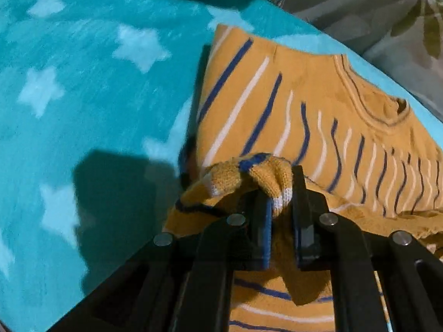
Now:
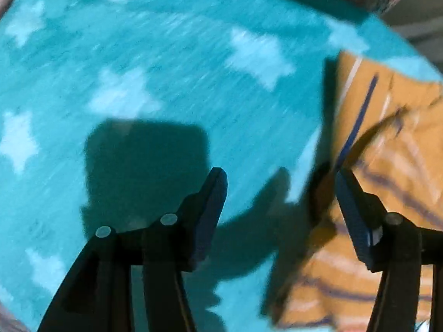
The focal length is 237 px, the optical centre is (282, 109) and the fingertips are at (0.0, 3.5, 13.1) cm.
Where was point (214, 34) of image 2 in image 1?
[106, 32]
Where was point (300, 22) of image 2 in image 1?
[182, 13]
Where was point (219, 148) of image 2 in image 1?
[102, 123]
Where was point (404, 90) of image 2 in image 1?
[289, 63]
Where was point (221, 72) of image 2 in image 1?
[108, 62]
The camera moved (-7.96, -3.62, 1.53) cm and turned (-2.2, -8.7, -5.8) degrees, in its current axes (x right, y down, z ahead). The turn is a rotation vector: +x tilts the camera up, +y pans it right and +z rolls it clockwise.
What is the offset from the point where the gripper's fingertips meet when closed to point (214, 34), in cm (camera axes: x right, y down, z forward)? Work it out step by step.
Match in image 1: (106, 32)
Lens distortion: too large to triangulate
Depth ~ 18.0 cm
Right of the camera ~ -5.5 cm
Down from the camera ~ -6.1 cm
Offset = (right, down, depth) - fingertips = (-5.5, -6.1, 18.0) - (0.0, 3.5, 13.1) = (-5.5, -9.6, 4.9) cm
Between the fingers? no
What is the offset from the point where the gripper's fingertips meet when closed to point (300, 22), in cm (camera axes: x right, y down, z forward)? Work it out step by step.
Match in image 1: (182, 13)
Lens distortion: too large to triangulate
Depth ~ 21.7 cm
Right of the camera ~ 1.8 cm
Down from the camera ~ -8.4 cm
Offset = (right, down, depth) - fingertips = (1.8, -8.4, 21.7) - (0.0, 3.5, 13.1) = (1.8, -11.9, 8.6) cm
Between the fingers? no
